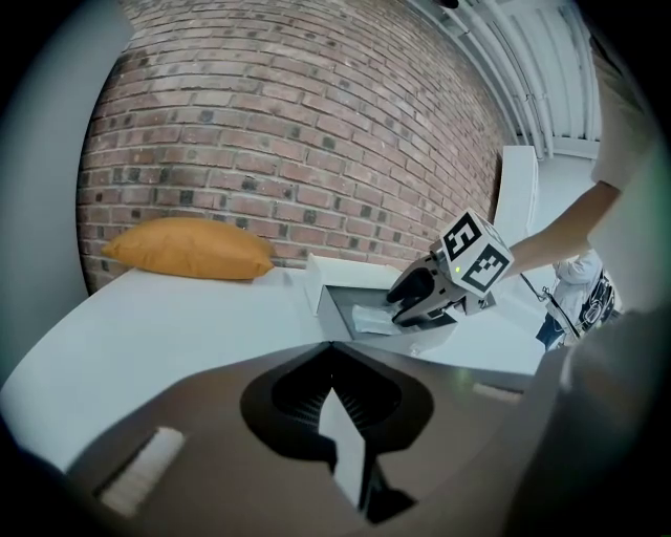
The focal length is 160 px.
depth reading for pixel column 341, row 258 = 56.6 cm
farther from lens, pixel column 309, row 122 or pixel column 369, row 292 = Pixel column 309, row 122
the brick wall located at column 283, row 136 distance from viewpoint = 36.0 cm
